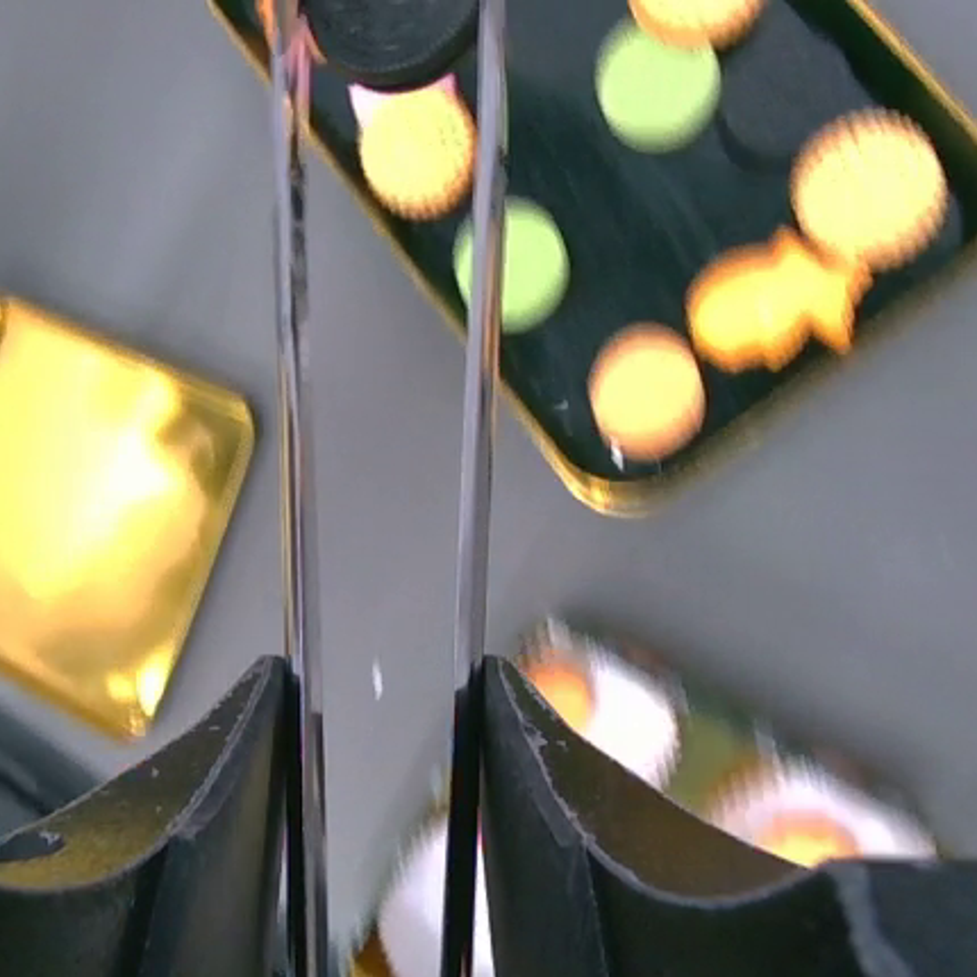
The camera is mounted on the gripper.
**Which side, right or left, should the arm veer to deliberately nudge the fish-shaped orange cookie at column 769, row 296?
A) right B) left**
A) right

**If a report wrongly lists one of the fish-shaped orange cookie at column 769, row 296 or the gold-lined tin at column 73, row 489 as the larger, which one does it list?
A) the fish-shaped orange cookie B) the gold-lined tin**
A) the fish-shaped orange cookie

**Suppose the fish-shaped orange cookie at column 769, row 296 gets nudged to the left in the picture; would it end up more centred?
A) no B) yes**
B) yes

